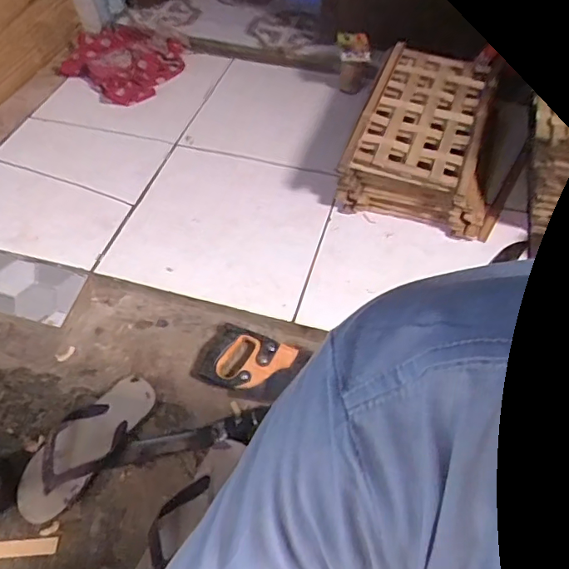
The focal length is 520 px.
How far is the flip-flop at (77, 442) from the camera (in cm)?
84.1
